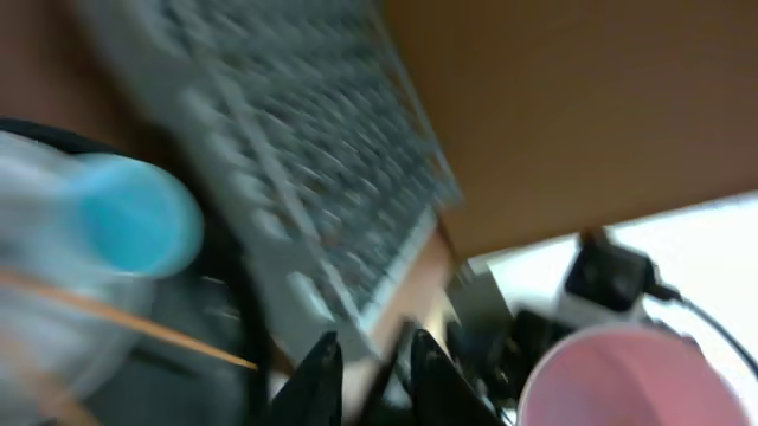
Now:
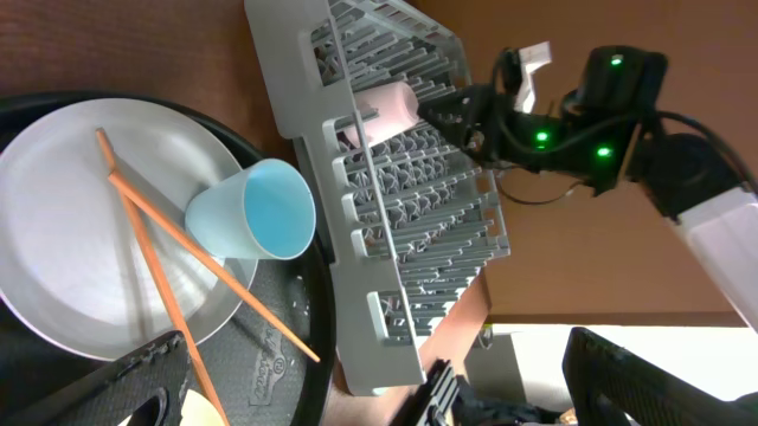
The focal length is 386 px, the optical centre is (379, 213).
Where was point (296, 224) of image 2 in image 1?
[166, 226]
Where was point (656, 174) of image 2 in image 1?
moved
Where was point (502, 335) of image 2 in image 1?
[480, 266]
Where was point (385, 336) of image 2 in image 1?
[326, 318]
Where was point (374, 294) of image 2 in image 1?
[299, 275]
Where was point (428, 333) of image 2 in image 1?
[371, 300]
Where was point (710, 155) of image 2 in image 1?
moved
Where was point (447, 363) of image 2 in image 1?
[412, 319]
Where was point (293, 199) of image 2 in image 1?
[155, 198]
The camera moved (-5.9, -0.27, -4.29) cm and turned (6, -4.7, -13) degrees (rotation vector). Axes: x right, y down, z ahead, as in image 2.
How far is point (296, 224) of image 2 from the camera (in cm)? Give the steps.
Match in image 1: (166, 226)
Lens distortion: small
With the camera's turn undone = (166, 226) rotated by (-6, 4.7, 13) degrees = (203, 222)
Parallax in x = 203 − 296 = -93 px
Pixels from centre = 203 − 379 = -176 px
Depth = (focal length × move right − pixels from centre × move ahead) / parallax = (386 × (-5.9) − (-176) × (-4.29)) / (-93) = (-2277.4 − 755.04) / (-93) = -3032.44 / (-93) = 32.6 cm
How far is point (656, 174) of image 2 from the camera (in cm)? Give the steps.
Match in image 1: it moved, so can't triangulate
Depth ≈ 33.3 cm
